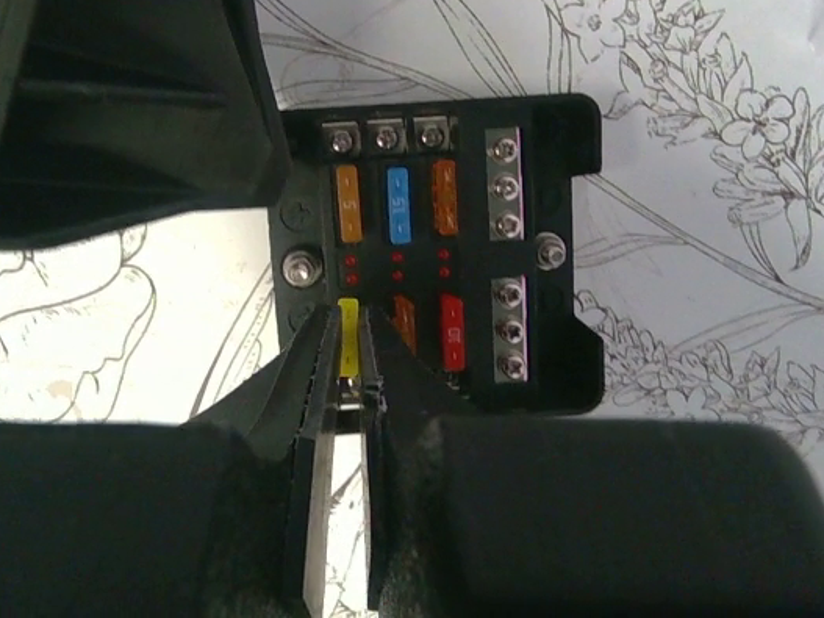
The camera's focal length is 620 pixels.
In this picture, how far from the camera is the fuse box at <438, 251>? Looking through the camera, the fuse box at <438, 251> is about 163 millimetres away.
Is the fuse box at <438, 251> leftward or rightward of the gripper? For alignment with the fuse box at <438, 251>, the direction of travel is right.
